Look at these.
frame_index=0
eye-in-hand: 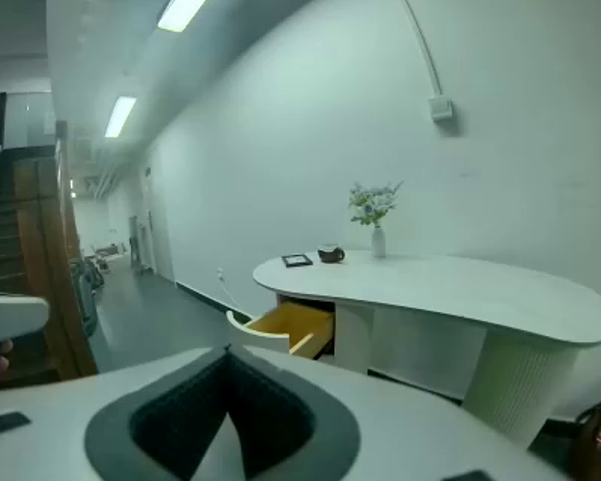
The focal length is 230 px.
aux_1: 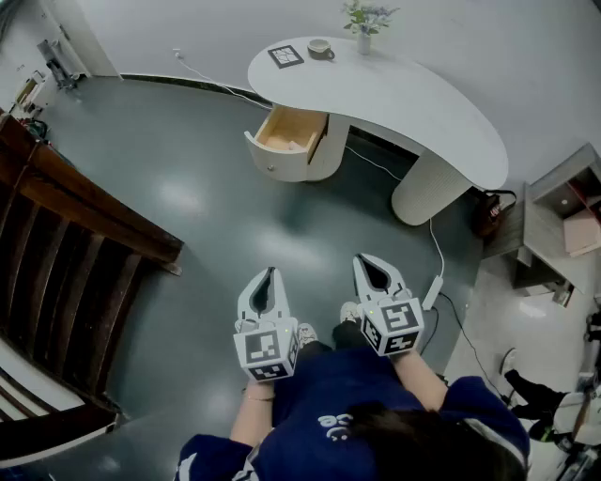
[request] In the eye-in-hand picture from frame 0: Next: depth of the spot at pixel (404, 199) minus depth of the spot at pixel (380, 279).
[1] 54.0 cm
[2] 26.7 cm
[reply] 2
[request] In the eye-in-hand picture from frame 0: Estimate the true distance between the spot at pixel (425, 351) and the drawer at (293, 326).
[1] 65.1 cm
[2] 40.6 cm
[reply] 1
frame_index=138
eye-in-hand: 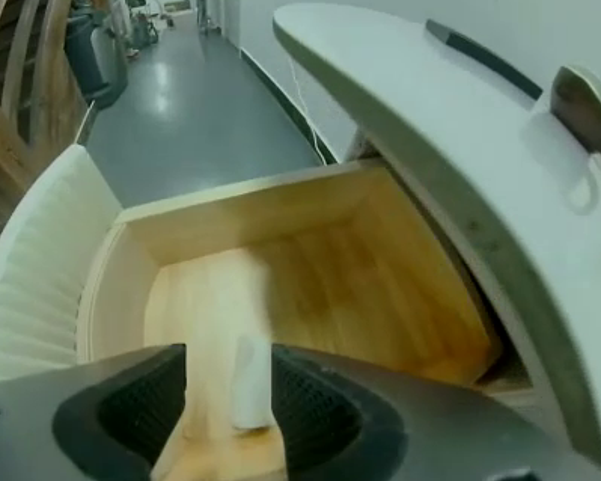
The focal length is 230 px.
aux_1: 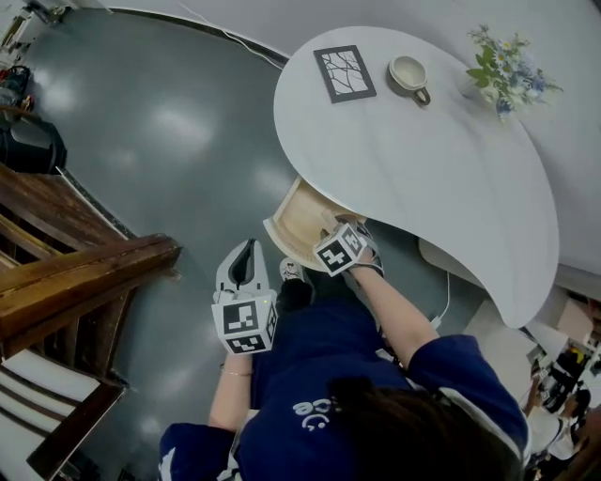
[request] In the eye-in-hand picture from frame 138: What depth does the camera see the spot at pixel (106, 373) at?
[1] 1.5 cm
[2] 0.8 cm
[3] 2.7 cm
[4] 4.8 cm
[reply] 4
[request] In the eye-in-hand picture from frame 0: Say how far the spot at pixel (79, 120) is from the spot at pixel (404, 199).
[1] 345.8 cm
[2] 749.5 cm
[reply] 1
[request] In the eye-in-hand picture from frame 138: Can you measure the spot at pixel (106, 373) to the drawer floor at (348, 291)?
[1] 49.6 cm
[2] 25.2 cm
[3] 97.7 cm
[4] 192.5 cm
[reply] 2
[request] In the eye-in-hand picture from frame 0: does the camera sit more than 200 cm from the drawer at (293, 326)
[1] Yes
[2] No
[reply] 2
